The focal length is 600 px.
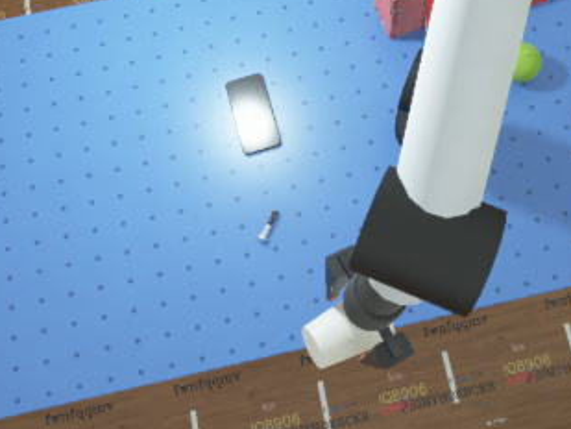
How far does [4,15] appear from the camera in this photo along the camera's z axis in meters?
2.185

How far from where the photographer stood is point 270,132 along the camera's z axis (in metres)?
1.063

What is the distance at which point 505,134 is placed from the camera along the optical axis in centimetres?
101.4

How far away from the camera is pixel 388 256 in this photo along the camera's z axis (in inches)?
19.02

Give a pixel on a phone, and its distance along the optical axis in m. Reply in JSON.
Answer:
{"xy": [254, 113], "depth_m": 1.073}

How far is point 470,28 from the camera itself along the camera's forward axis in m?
0.436

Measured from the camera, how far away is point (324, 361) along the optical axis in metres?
0.771

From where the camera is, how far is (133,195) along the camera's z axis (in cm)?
108.2

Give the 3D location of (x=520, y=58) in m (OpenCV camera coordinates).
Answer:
(0.400, -0.265, 0.971)

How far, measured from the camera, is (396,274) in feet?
1.613

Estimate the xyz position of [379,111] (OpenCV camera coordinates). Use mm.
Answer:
(169, -182, 1052)
